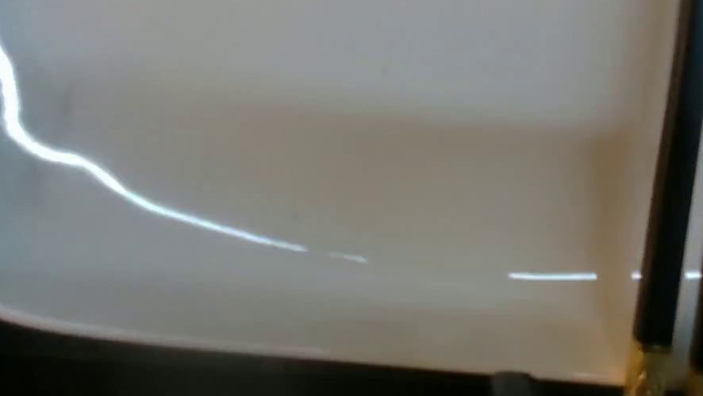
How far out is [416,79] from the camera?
160 millimetres

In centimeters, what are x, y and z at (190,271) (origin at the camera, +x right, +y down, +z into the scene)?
(-3.8, 1.8, 17.5)

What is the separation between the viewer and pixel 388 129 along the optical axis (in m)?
0.163

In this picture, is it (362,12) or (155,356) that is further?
(155,356)

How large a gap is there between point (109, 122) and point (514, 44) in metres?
0.092

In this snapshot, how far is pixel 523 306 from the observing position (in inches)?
6.72

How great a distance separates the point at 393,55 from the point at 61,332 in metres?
0.103

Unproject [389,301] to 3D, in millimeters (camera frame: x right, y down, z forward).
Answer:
(9, 25, 173)

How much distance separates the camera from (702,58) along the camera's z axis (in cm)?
15.1

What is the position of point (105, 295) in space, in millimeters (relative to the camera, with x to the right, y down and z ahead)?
(-58, 23, 174)

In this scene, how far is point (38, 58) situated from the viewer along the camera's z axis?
0.165m

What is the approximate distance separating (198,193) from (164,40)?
34 mm

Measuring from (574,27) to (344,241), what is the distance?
71 mm

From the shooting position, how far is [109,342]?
18.0 cm

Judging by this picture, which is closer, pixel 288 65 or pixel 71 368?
pixel 288 65

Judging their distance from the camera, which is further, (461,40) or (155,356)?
(155,356)

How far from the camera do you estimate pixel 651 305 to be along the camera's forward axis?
16.0 cm

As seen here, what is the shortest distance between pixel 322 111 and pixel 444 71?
29 mm

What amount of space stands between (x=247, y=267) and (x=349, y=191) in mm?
31

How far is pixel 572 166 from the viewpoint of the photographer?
0.530 feet

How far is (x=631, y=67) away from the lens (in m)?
0.155
